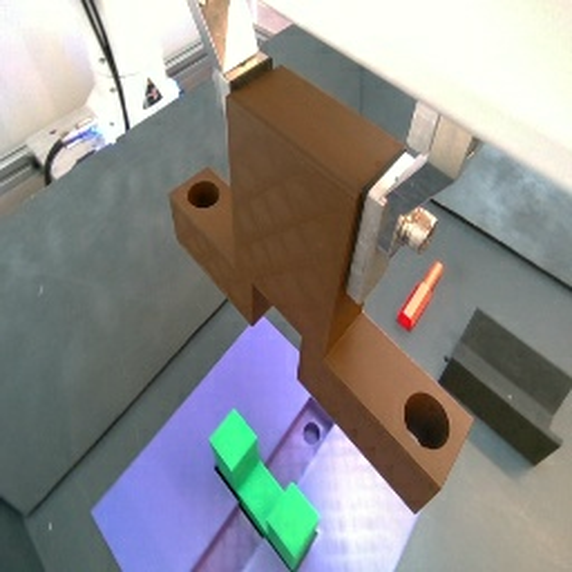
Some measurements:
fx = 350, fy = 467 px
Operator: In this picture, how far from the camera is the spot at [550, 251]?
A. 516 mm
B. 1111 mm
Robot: A
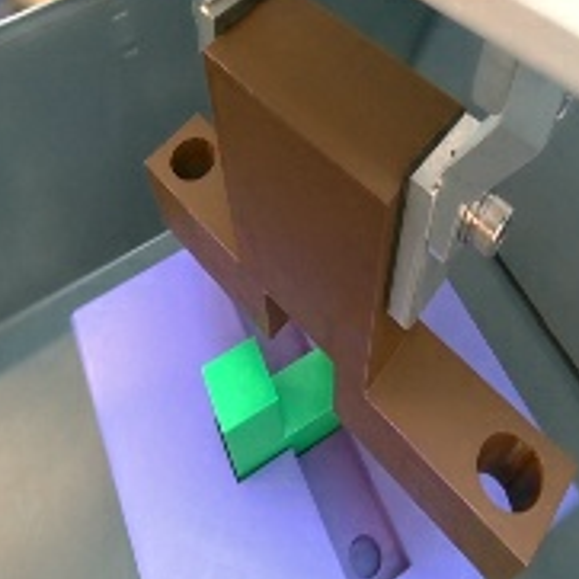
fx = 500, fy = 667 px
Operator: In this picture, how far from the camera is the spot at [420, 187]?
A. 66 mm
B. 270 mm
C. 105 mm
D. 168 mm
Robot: C
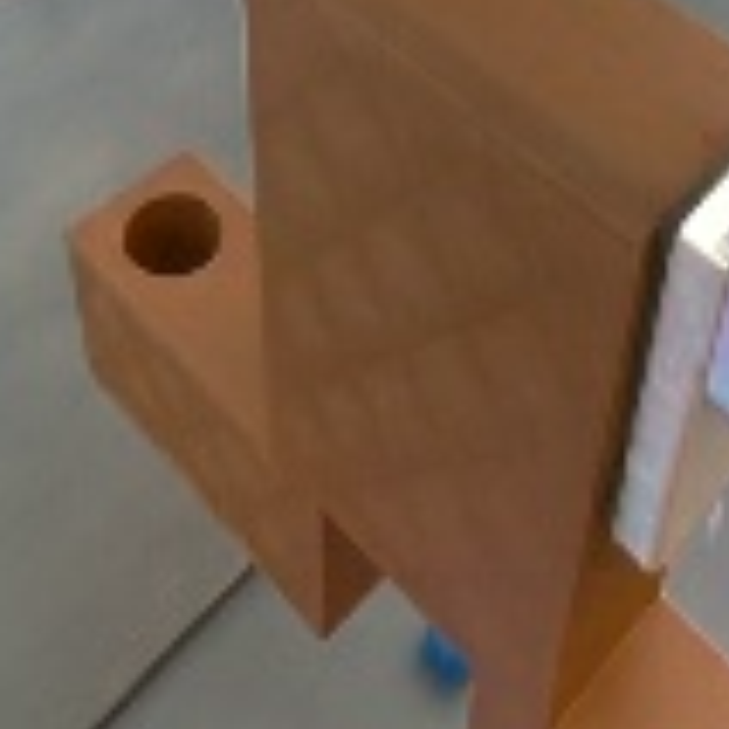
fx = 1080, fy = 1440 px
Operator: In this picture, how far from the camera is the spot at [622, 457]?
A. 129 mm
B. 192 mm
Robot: A
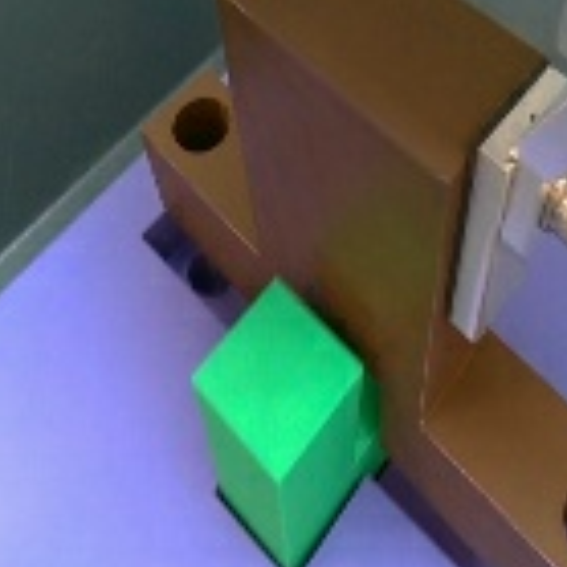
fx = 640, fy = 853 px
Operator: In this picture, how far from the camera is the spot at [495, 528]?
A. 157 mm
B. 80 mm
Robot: A
